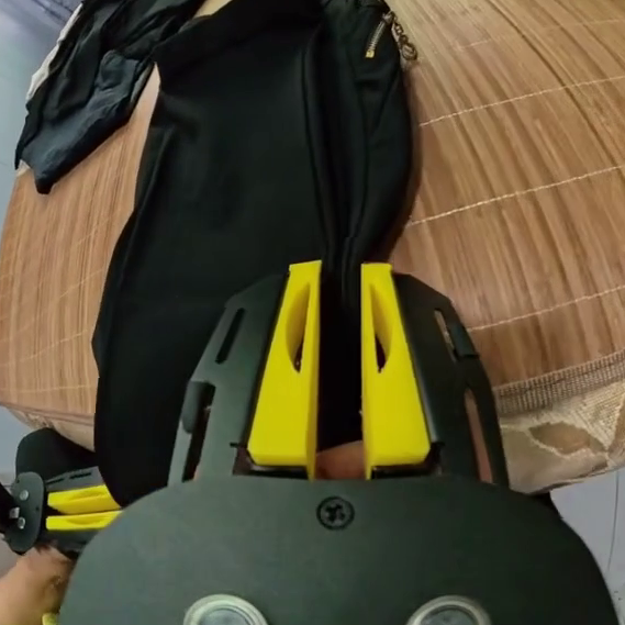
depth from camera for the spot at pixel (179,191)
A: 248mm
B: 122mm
A
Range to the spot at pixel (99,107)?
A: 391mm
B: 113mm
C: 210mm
A
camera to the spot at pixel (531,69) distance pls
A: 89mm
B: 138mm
B
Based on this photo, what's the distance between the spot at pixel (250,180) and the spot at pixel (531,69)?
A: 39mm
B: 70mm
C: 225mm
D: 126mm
C
